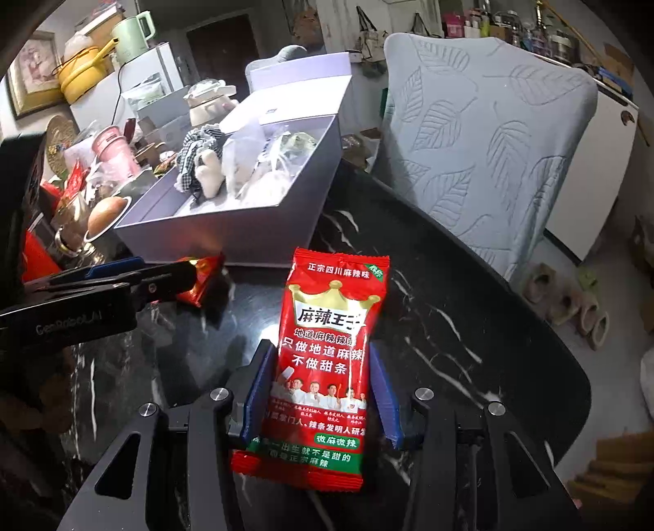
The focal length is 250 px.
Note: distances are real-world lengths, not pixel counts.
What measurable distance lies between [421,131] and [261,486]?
55.5cm

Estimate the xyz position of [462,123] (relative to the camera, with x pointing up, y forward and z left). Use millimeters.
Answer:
(273, 330, -245)

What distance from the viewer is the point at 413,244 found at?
7.55 inches

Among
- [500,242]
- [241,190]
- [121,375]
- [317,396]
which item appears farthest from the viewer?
[500,242]

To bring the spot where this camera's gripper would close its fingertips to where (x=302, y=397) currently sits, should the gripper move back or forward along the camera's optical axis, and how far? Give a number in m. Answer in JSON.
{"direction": "back", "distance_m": 0.025}

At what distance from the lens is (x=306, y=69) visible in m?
0.389

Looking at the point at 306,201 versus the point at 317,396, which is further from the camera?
the point at 306,201

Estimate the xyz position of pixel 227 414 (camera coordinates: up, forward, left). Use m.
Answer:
(-0.045, 0.071, 0.032)

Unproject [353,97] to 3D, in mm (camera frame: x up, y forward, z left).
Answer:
(1464, 1642, -253)

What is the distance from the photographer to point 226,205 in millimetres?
279

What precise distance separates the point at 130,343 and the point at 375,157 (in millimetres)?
576

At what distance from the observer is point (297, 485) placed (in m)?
0.079

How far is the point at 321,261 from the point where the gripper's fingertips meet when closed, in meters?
0.054

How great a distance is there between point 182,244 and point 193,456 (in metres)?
0.201

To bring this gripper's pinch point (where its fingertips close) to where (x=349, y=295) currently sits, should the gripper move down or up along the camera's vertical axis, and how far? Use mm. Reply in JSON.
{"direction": "up", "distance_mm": 28}

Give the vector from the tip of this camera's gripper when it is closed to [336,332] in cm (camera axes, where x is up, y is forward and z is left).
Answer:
(1.0, -0.5, -0.6)

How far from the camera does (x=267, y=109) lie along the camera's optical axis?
340 millimetres

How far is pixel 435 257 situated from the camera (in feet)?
0.588

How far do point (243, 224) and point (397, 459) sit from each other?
17.7 centimetres

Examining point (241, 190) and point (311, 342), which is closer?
point (311, 342)

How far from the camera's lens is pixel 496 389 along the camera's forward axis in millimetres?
110

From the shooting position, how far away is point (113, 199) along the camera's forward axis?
0.247 meters

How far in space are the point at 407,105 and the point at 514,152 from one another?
248 mm

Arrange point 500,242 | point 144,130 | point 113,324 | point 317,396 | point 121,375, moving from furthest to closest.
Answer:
point 144,130, point 500,242, point 121,375, point 317,396, point 113,324

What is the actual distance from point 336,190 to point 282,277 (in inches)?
4.83

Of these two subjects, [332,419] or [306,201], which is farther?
[306,201]

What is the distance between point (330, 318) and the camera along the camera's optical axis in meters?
0.129
